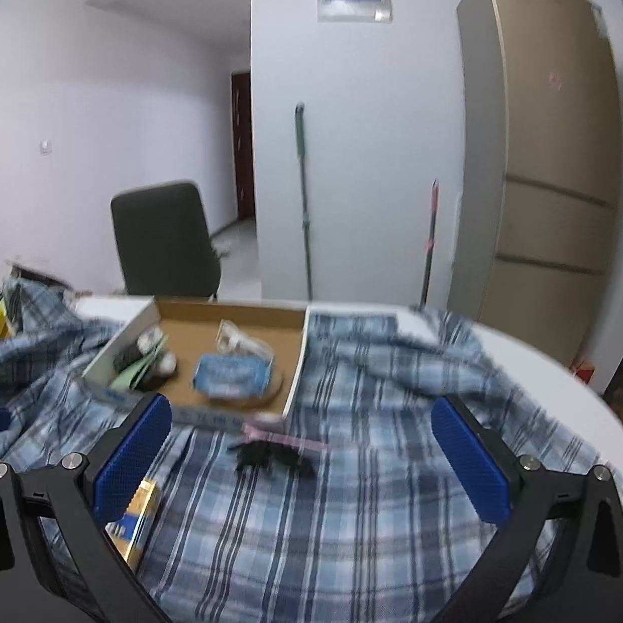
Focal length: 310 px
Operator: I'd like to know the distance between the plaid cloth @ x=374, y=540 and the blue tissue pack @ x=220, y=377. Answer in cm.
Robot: approximately 20.8 cm
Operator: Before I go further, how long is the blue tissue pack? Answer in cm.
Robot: approximately 7.7 cm
